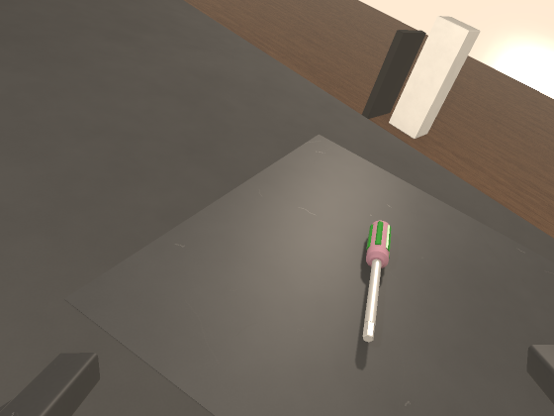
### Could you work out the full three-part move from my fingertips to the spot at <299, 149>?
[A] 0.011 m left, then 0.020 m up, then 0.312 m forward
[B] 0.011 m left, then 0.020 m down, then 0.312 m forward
[A]

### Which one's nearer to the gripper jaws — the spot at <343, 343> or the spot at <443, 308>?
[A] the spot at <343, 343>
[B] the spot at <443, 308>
[A]

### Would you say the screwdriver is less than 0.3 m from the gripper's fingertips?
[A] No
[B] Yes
[B]

